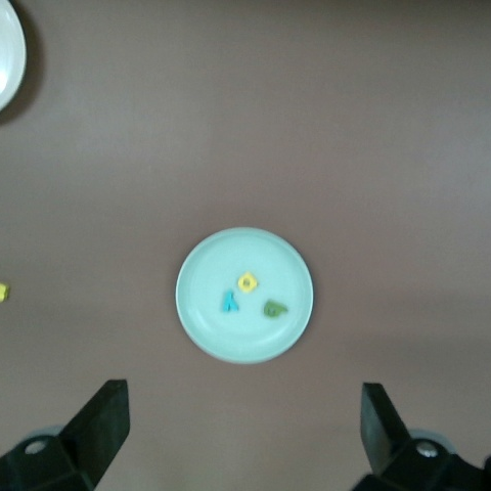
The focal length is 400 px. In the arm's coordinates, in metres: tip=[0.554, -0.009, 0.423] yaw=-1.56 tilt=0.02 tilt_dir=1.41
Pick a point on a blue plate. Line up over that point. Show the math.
Blue plate: at (243, 283)
Where the gripper would land: (269, 255)
Offset right in the picture ~ -0.039 m
Offset up in the picture ~ -0.042 m
Picture right, in the arm's axes = (cos(yaw), sin(yaw)) = (cos(-1.56), sin(-1.56)) = (0.011, -1.000)
Picture up, in the arm's axes = (-sin(yaw), cos(yaw)) = (1.000, 0.011)
Move = offset right * picture right + offset up * picture up = -0.039 * (0.011, -1.000) + (-0.042) * (1.000, 0.011) = (-0.042, 0.039) m
Goal = tip + move = (0.554, -0.009) + (-0.042, 0.039) = (0.512, 0.030) m
Distance to move = sqrt((-0.042)**2 + 0.039**2) = 0.057 m
Lined up before moving (within 0.02 m)? 0.057 >= 0.02, so no
